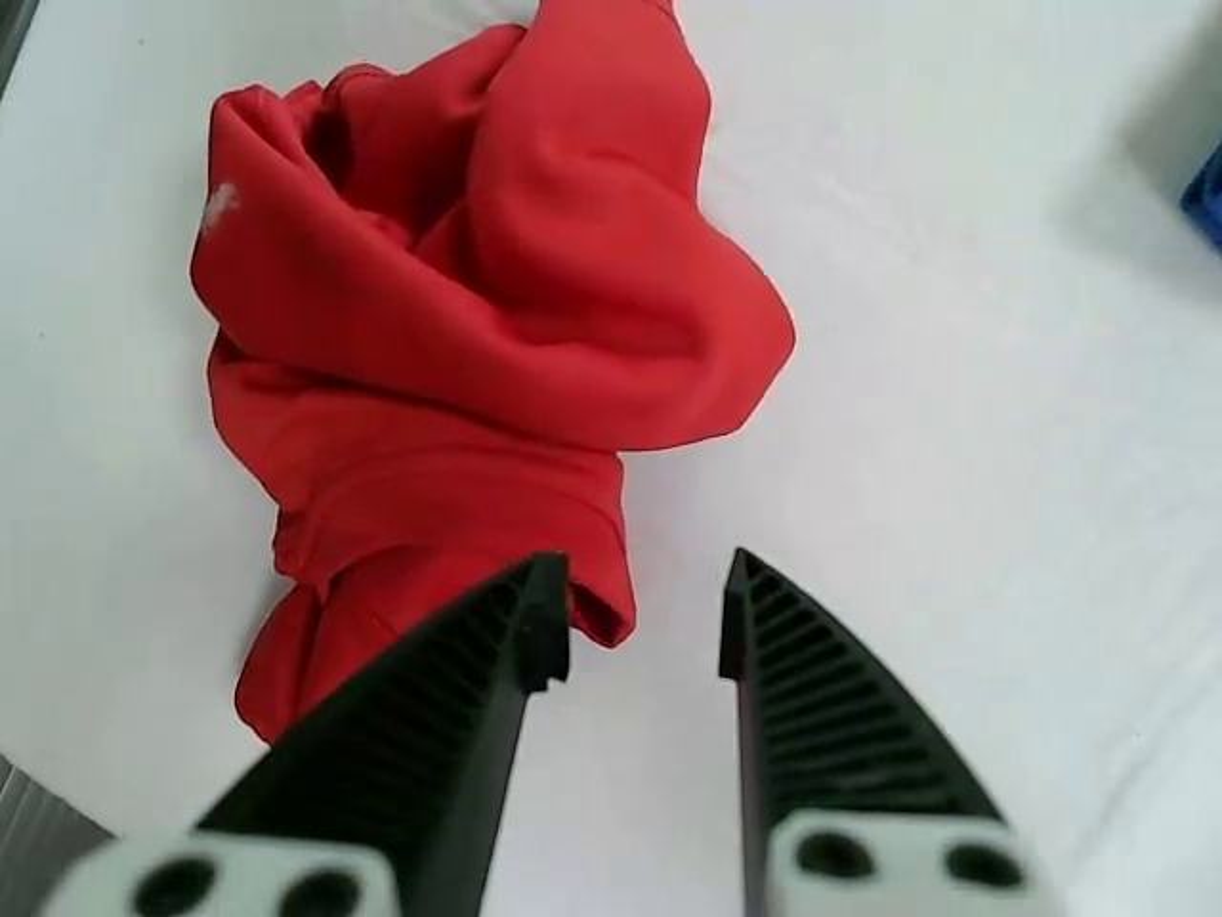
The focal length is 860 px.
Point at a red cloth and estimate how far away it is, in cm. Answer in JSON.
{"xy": [472, 291], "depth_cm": 20.3}
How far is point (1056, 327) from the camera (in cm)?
22.7
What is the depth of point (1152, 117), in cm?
21.9
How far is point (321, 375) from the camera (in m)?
0.219
